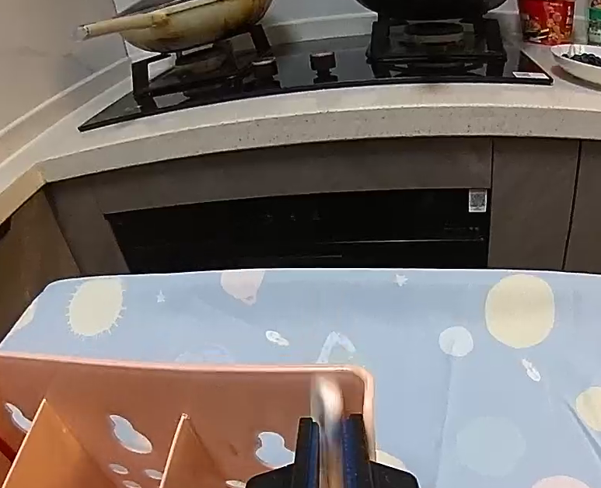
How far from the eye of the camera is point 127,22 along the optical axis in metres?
0.649

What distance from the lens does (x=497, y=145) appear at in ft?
1.851

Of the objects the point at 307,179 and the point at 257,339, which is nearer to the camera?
the point at 257,339

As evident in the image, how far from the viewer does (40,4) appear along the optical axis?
83.0 cm

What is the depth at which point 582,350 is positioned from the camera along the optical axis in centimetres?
28.0

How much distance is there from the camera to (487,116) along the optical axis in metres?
0.537

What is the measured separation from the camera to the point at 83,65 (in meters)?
0.997

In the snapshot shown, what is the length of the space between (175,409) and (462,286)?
23.4 centimetres

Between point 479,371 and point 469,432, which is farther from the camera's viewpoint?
point 479,371

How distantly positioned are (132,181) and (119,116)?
0.140m

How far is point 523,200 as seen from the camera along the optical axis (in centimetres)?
60.0

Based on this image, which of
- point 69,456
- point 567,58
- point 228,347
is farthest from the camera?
point 567,58

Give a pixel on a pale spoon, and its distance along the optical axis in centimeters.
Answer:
(326, 403), 12.1 centimeters

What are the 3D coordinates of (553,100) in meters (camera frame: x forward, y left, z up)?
(0.531, -0.313, 0.192)

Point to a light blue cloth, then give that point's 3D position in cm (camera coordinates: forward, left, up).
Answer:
[561,382], at (26.4, -16.5, -8.4)

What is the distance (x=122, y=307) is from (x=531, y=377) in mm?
318

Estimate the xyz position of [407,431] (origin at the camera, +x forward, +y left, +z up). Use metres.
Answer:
(0.259, -0.061, -0.108)

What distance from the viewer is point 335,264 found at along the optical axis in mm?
723

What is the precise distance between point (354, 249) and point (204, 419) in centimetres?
57.0
